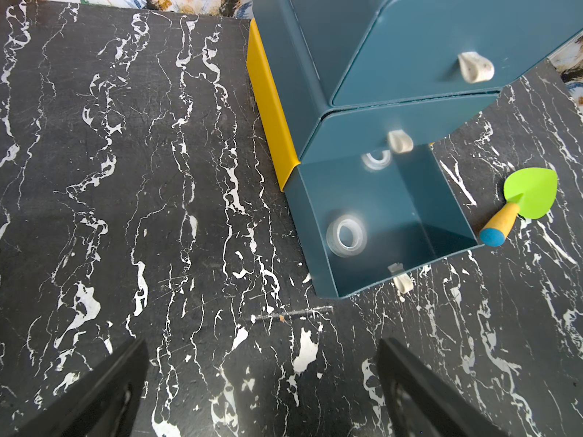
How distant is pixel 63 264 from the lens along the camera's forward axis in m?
0.231

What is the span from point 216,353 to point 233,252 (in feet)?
0.332

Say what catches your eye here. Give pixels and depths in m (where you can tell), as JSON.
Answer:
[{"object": "pulled-out bottom drawer", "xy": [424, 212], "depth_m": 0.359}, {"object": "back clear roll", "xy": [368, 163]}]

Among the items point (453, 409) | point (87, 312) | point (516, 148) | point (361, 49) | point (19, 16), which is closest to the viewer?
point (453, 409)

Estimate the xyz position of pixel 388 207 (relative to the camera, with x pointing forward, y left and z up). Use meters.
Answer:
(0.359, -0.132, 0.015)

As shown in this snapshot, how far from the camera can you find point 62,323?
21.8cm

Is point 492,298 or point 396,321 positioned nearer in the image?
point 396,321

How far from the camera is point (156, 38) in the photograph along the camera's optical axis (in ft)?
1.128

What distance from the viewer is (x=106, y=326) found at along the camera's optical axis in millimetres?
228

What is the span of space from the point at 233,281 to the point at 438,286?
26.6 cm

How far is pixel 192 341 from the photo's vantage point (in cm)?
24.6

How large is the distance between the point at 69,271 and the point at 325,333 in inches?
11.15

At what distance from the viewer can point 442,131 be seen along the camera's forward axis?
286mm

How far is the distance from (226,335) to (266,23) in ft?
1.035

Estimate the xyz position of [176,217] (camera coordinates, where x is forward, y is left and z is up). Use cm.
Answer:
(27.7, 13.7, 0.1)

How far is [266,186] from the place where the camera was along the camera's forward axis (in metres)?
0.321

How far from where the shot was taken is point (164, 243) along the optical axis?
265 millimetres

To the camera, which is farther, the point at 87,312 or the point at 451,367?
the point at 451,367
